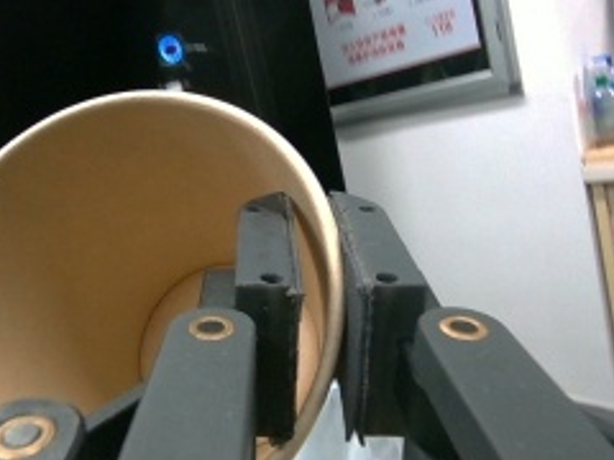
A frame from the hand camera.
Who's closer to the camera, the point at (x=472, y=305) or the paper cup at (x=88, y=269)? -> Should be the paper cup at (x=88, y=269).
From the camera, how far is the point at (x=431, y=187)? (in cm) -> 160.4cm.
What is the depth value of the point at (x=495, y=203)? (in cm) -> Around 150.2cm.
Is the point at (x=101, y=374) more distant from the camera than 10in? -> Nope
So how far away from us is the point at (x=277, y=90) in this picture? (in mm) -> It's 1477mm away.
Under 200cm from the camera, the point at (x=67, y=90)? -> Yep
